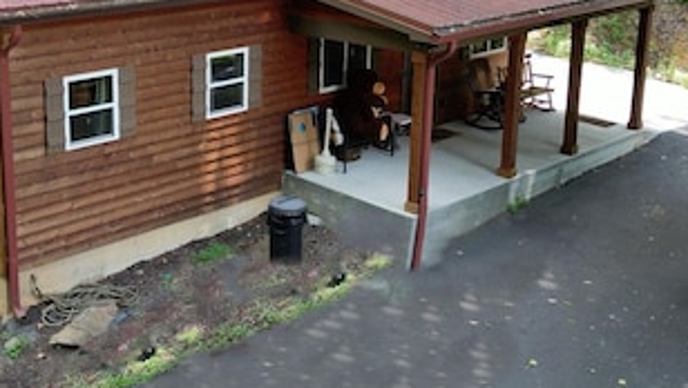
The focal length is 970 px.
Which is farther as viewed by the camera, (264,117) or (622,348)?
(264,117)

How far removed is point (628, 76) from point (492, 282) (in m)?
11.2

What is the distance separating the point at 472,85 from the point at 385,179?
4188 millimetres

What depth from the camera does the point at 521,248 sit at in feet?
42.5

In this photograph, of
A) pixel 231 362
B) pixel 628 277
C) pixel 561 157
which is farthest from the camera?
pixel 561 157

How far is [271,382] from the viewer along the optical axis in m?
9.62

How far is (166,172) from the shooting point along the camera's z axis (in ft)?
39.2

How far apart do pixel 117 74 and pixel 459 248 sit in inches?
194

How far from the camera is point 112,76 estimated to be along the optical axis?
11.0 meters

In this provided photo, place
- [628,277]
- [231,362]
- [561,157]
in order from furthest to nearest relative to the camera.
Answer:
1. [561,157]
2. [628,277]
3. [231,362]

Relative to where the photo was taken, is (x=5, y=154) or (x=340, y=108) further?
(x=340, y=108)

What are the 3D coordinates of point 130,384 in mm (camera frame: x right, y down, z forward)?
(-2063, 1840, 9364)

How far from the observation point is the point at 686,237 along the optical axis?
45.0 feet

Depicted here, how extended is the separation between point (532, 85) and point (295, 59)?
264 inches

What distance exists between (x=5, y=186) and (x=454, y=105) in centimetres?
876

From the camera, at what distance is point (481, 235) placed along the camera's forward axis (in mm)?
13271

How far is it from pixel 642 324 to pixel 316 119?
5.20m

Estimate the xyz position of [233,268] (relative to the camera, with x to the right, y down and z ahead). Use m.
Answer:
(-1.37, 0.92, 12.00)

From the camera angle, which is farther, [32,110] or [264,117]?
[264,117]

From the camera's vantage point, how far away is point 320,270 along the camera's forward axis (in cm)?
1203

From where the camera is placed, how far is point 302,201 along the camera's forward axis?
12685mm

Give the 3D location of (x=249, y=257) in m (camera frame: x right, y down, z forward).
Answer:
(-1.21, 0.80, 12.31)

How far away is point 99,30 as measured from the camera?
10.7 metres
